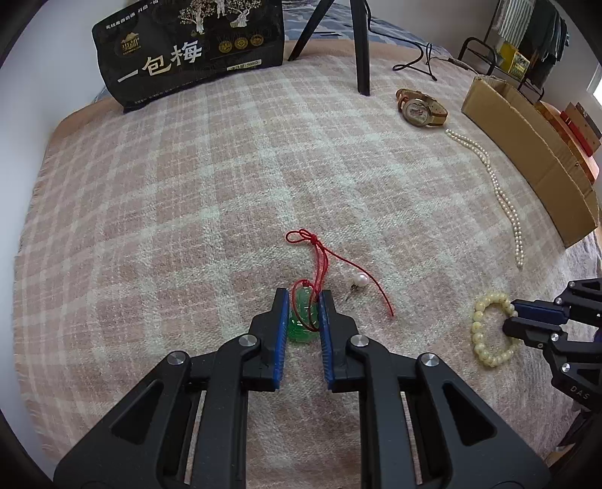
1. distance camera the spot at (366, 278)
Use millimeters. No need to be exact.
It's 130 mm away.
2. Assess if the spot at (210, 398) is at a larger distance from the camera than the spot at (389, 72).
no
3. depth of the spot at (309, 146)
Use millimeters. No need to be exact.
The camera is 176 mm from the spot at (309, 146).
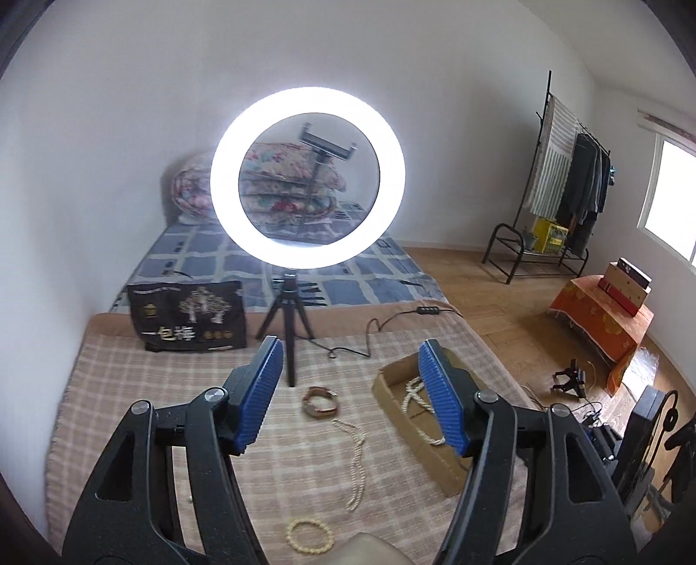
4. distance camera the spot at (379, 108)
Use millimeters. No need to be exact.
It's 1404 mm away.
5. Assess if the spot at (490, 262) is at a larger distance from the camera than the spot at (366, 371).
yes
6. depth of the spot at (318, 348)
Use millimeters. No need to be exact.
The camera is 538 mm from the spot at (318, 348).
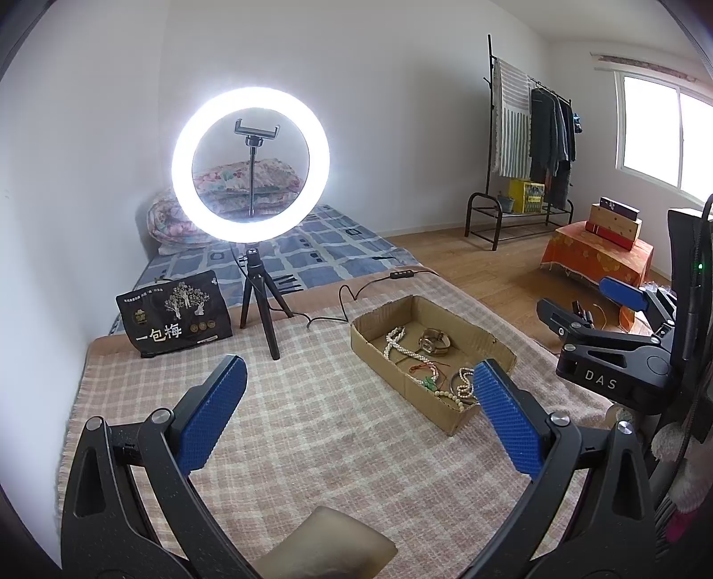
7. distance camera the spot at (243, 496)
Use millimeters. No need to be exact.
It's 244 mm away.
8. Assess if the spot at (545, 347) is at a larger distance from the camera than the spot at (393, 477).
yes
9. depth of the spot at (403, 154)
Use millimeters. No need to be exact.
The camera is 1814 mm from the spot at (403, 154).
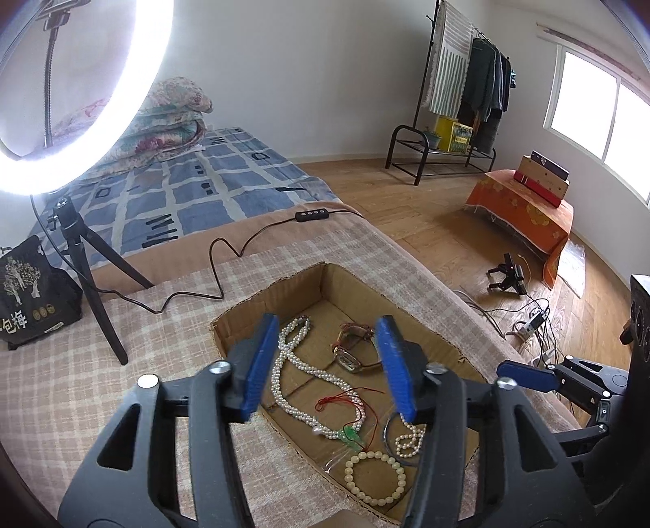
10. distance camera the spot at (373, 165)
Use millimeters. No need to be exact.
It's 1852 mm away.
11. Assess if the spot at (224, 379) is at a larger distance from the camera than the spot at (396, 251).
no
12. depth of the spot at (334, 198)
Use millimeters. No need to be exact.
The camera is 620 mm from the spot at (334, 198).
